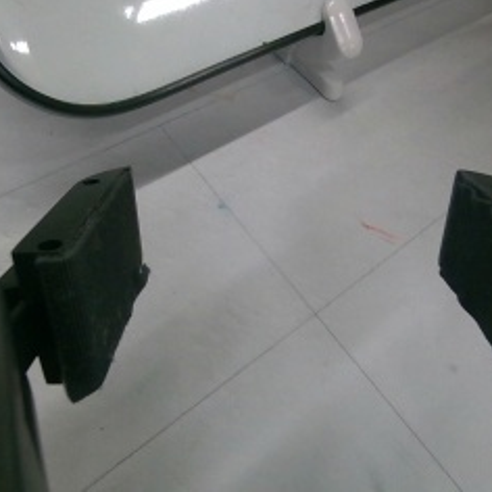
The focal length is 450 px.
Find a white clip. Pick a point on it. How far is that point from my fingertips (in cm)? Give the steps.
Where the fingertips would meet: pixel (284, 222), depth ≈ 10.8 cm
White clip: pixel (317, 51), depth ≈ 18.2 cm
Ahead = object depth − fingertip depth = 18.2 − 10.8 = 7.4 cm
Right of the fingertips ≈ 1.7 cm
Down from the fingertips ≈ -7.3 cm
Total distance = √(ahead² + right² + down²) = √(7.4² + 1.7² + (-7.3)²) = 10.5 cm
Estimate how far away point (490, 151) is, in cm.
19.8
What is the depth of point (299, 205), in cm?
16.7
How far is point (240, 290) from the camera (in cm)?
14.7
